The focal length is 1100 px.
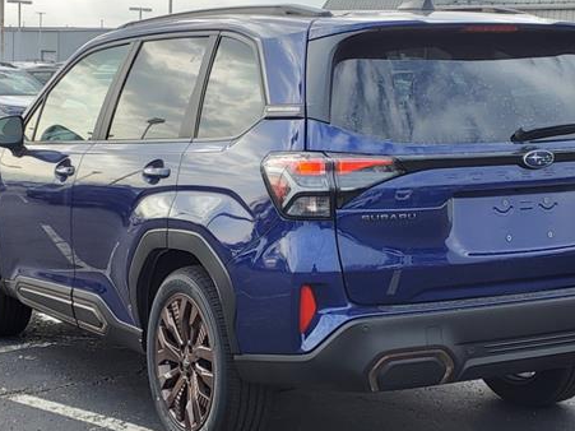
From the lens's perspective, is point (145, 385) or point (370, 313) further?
point (145, 385)

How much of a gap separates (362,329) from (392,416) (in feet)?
4.49

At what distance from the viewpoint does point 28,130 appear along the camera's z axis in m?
5.87

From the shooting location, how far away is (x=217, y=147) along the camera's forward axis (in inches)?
166

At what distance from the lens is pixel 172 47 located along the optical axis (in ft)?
15.8

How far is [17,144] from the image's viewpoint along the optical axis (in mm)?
5743

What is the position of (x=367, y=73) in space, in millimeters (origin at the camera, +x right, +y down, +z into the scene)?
(285, -503, 3910)

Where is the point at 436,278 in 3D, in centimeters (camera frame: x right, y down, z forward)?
(51, 22, 377)

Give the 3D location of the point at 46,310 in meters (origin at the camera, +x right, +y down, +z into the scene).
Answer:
(-1.21, 0.48, 5.56)

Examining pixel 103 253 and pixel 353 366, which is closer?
pixel 353 366

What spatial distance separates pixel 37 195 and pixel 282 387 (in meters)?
2.10

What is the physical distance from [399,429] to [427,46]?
66.4 inches

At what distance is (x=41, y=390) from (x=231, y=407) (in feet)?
5.38

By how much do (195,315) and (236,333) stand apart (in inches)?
14.1

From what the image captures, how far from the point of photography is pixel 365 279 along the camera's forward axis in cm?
370

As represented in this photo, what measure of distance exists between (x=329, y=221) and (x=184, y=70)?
51.4 inches

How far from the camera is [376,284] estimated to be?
3.71 meters

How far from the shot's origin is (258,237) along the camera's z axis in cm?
384

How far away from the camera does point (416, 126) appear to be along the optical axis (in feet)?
12.6

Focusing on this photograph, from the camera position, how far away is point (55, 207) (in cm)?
529
